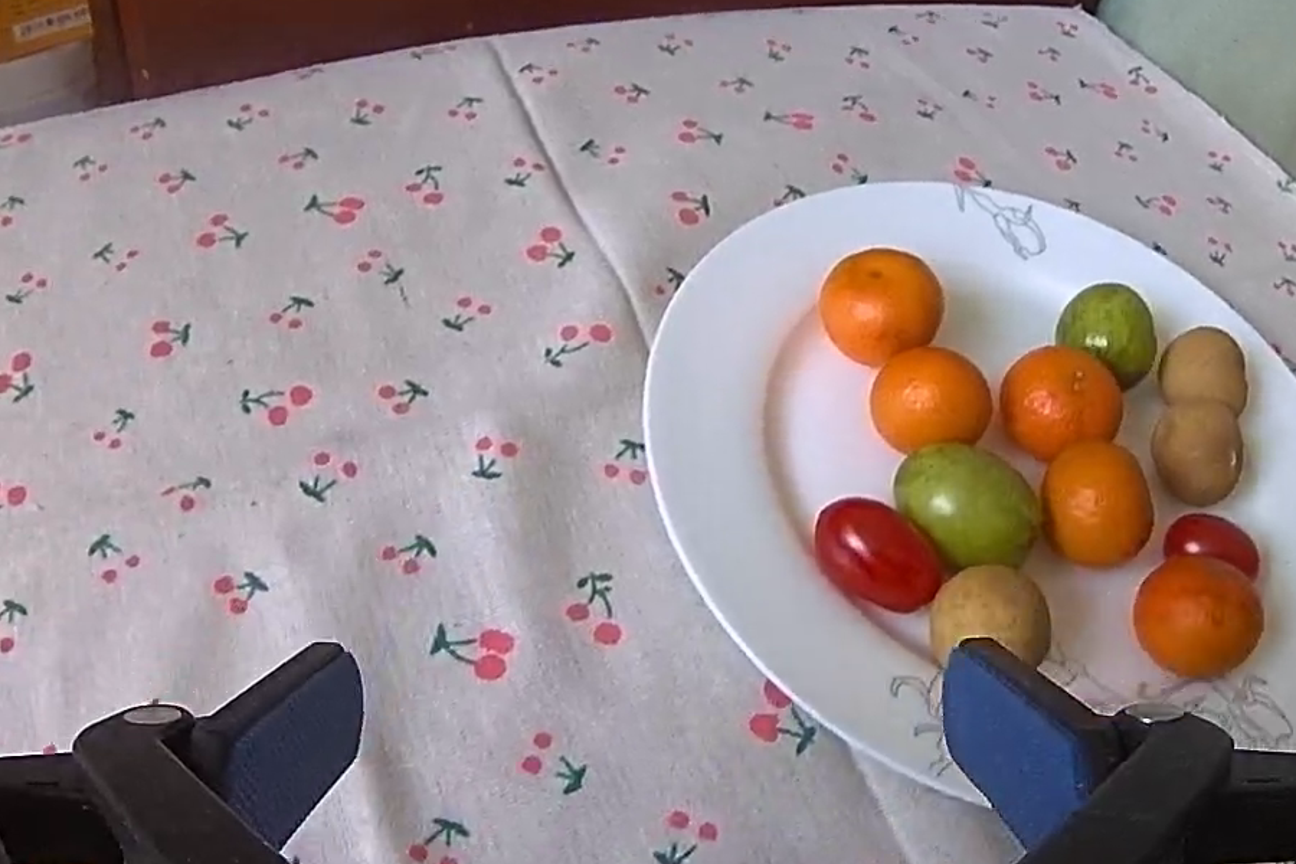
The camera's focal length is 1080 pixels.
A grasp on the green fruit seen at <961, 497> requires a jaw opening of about thirty-five millimetres.
